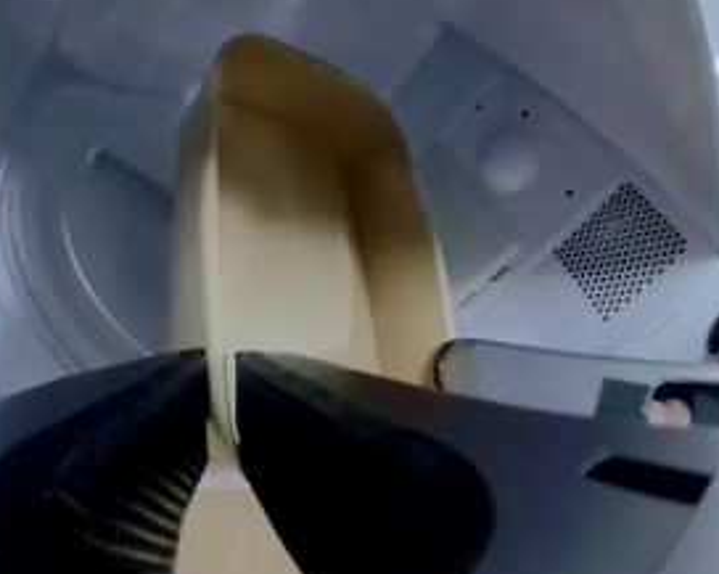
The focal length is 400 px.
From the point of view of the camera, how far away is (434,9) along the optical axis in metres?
0.27

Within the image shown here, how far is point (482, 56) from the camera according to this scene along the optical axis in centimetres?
27.7

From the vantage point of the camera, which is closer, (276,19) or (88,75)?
(88,75)

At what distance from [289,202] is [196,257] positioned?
0.06m

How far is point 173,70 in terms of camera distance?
0.24 m

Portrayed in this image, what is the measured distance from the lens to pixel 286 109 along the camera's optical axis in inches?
6.67

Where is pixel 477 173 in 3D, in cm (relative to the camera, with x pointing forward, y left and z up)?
(27.9, -8.4, 7.4)

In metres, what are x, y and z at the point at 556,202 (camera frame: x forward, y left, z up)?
(0.240, -0.118, 0.044)

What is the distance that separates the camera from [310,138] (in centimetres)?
18.7

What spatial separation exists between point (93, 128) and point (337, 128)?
0.15 meters

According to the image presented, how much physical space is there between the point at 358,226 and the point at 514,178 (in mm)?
125

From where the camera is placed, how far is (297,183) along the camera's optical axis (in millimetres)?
175

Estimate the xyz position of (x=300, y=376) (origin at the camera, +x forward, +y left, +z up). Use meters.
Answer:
(0.103, 0.014, -0.022)

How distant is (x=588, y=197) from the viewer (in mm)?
227

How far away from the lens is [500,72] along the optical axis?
268 millimetres

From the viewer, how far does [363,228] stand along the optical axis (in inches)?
7.68

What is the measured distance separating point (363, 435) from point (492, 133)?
0.25m

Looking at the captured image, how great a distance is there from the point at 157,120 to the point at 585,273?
0.939 ft

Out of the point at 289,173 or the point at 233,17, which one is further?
the point at 233,17

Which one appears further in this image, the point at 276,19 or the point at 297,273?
the point at 276,19

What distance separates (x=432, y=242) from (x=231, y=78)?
0.11m
